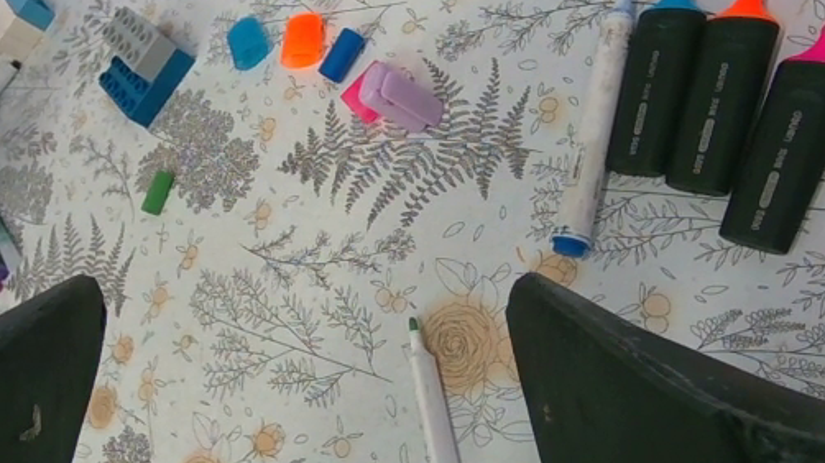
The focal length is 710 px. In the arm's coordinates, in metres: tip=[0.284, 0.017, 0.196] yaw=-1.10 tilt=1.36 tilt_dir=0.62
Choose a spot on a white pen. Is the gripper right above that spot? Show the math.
White pen: pixel (618, 20)
Spot straight below the gripper: (584, 406)
Gap right in the picture ≈ 0.048 m
Gap up in the picture ≈ 0.164 m
Picture right, in the arm's axes = (cos(yaw), sin(yaw)) = (cos(-1.10), sin(-1.10)) = (0.454, -0.891)
Picture up, in the arm's axes = (-sin(yaw), cos(yaw)) = (0.891, 0.454)
Move = gap right × picture right + gap up × picture up = 0.048 × (0.454, -0.891) + 0.164 × (0.891, 0.454) = (0.168, 0.032) m
Target = tip + move = (0.284, 0.017) + (0.168, 0.032) = (0.452, 0.049) m
Length of the move = √(0.168² + 0.032²) = 0.171 m
Lined up (within 0.02 m)? 0.171 ≥ 0.02, so no
